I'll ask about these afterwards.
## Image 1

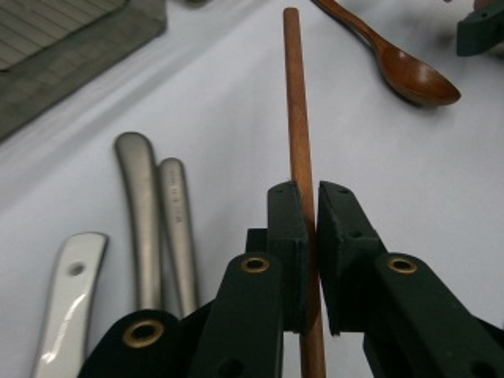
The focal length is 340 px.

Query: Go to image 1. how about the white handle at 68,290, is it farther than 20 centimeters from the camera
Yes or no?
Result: no
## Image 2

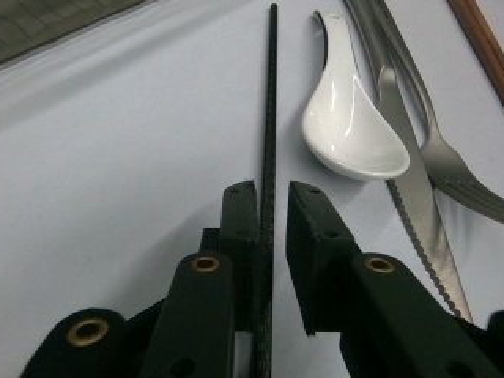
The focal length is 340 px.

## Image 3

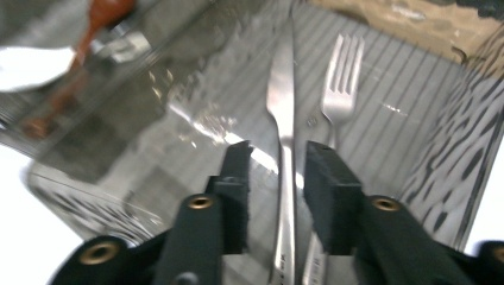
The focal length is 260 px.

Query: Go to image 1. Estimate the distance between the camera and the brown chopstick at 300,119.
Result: 12.7 centimeters
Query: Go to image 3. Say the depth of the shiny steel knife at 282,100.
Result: 19.5 centimeters
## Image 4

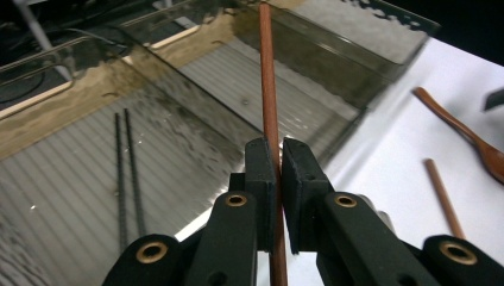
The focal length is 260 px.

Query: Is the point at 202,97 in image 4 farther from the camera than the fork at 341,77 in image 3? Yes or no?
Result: yes
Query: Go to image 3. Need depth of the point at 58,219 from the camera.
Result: 17.1 centimeters
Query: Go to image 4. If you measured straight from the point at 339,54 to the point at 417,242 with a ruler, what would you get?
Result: 21.2 centimeters
